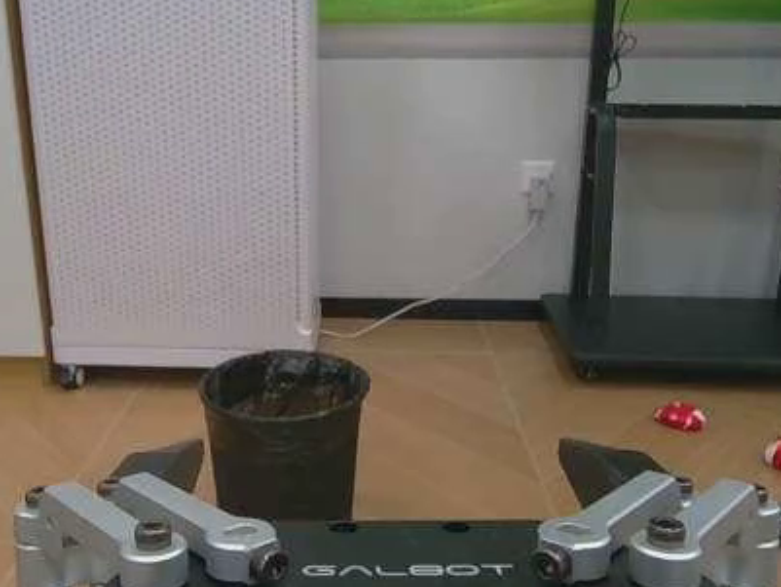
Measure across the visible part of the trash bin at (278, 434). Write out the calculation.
True span ~ 20.1 cm
Edge pixels: (207, 434), (357, 434)
Apparent span = 357 - 207 = 150 px
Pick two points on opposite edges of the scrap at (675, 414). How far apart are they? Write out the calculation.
True span ~ 9.8 cm
Edge pixels: (655, 412), (707, 419)
Apparent span = sqrt((707 - 655)**2 + (419 - 412)**2) = 52 px
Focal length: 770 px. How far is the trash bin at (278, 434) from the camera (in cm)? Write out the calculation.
Distance = focal length * true span / apparent span = 770 * 20.1 / 150 = 103.2 cm
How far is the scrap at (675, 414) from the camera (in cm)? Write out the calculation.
Distance = focal length * true span / apparent span = 770 * 9.8 / 52 = 145.1 cm
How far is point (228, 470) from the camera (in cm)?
103.2
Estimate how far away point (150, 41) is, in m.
1.469
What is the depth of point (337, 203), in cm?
204.7
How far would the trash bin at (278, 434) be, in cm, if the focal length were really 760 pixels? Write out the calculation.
Distance = focal length * true span / apparent span = 760 * 20.1 / 150 = 101.8 cm
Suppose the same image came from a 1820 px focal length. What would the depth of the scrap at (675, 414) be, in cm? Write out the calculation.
Distance = focal length * true span / apparent span = 1820 * 9.8 / 52 = 343.0 cm
